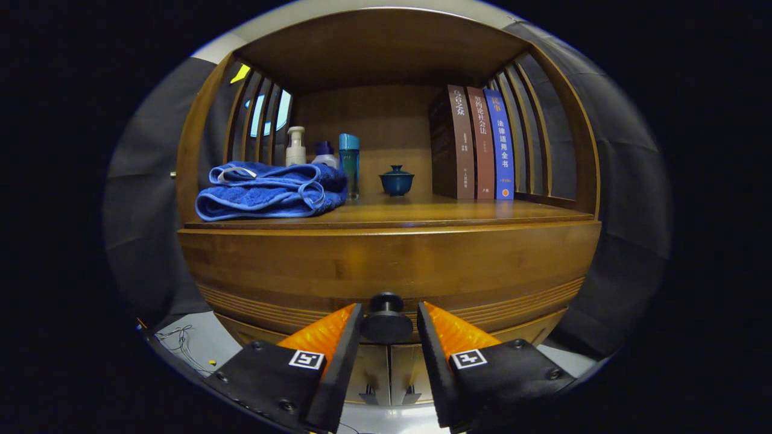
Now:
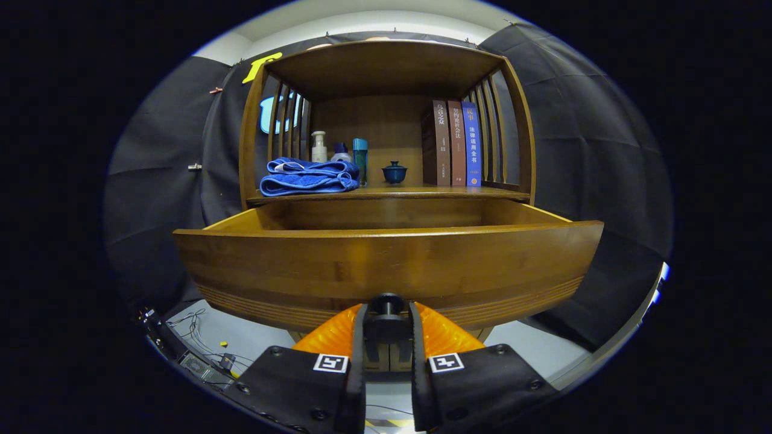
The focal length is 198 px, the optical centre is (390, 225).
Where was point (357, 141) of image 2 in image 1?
[345, 137]
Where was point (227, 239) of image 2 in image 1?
moved
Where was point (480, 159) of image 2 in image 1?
[512, 163]
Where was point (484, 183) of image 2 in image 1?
[517, 196]
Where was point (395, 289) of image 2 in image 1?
moved
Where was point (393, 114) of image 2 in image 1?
[393, 107]
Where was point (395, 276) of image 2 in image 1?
moved
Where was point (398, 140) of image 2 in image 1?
[401, 138]
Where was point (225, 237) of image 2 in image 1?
moved
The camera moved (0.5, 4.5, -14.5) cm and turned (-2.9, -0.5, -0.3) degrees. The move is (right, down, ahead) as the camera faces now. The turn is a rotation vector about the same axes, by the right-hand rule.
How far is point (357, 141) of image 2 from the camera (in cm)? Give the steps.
Match in image 1: (345, 137)
Lens distortion: too large to triangulate
Depth: about 45.5 cm
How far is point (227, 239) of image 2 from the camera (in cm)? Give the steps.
Match in image 1: it moved, so can't triangulate
Depth: about 14.0 cm
